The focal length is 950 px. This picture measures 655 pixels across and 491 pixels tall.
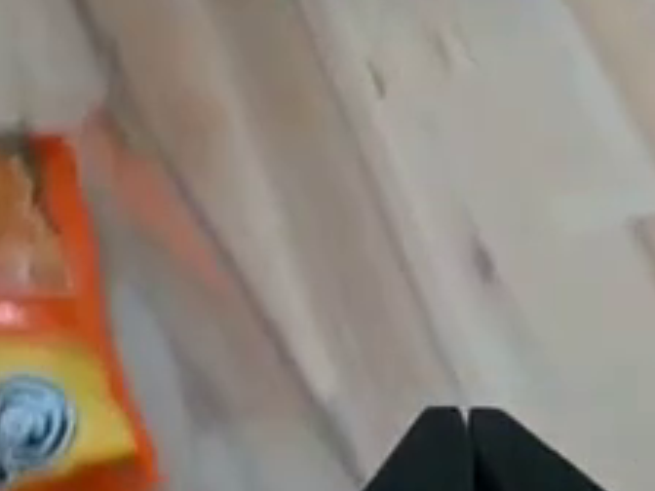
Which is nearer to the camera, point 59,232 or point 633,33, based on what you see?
point 59,232

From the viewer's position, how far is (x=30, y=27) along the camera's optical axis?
13.61 inches

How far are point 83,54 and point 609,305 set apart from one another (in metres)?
0.20

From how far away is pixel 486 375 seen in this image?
0.27 m

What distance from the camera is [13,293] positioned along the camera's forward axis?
231 mm

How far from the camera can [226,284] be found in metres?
0.29

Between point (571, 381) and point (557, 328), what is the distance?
0.055 feet

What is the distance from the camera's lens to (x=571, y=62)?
1.139 ft

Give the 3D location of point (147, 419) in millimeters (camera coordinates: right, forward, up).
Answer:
(-50, 268, -49)

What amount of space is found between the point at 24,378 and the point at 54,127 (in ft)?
0.42

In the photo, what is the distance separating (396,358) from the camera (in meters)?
0.27

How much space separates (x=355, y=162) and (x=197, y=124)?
5.5cm

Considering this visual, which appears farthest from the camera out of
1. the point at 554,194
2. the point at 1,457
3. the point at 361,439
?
the point at 554,194

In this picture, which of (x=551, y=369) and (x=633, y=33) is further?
(x=633, y=33)

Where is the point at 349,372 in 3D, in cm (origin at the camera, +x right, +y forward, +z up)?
(0.7, 26.9, -3.6)

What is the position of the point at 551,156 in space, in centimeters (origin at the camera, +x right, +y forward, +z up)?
(7.5, 31.6, 3.0)

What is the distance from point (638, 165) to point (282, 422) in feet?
0.48

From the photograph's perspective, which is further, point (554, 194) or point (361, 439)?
point (554, 194)

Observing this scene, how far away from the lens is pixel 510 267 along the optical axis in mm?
287

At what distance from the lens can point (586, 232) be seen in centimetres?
29.4

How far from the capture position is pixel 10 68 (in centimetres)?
33.4

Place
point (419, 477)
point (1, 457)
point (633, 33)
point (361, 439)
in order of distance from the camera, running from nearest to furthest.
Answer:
1. point (419, 477)
2. point (1, 457)
3. point (361, 439)
4. point (633, 33)

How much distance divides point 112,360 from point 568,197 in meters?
0.15
